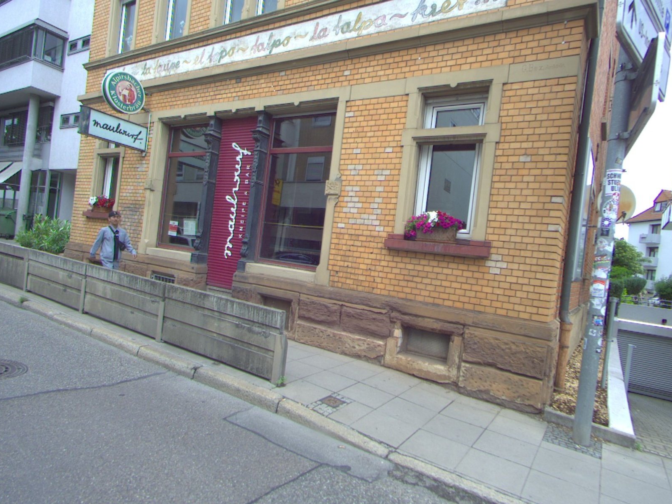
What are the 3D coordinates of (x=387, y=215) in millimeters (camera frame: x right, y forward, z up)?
(733, 5837, 498)

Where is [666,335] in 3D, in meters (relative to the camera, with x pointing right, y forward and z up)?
(12.51, 15.00, -3.04)

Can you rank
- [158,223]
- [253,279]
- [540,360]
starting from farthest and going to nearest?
1. [158,223]
2. [253,279]
3. [540,360]

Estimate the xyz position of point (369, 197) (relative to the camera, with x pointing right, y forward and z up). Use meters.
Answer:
(0.49, 6.01, 0.76)

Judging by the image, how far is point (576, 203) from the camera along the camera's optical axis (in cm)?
509

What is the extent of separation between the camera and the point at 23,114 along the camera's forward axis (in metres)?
23.5

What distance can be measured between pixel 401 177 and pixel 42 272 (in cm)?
668

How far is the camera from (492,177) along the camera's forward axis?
5.05 metres

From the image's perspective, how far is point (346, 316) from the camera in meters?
6.03

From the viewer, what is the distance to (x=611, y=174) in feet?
12.9

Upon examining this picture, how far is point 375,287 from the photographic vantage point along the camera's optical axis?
5.86 meters

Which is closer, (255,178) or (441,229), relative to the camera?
(441,229)

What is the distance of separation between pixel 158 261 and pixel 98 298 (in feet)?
6.71

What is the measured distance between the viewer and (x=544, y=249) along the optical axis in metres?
4.69

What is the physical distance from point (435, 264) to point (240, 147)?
4.47 metres

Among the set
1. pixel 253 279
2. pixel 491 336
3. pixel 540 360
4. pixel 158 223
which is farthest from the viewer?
pixel 158 223

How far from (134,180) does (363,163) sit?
232 inches

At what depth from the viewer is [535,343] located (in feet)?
15.0

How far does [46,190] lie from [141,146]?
1602 cm

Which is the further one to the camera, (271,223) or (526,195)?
(271,223)

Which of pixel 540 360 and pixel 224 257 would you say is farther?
pixel 224 257

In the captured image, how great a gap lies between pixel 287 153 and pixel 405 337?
371 centimetres

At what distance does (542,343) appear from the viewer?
454 centimetres
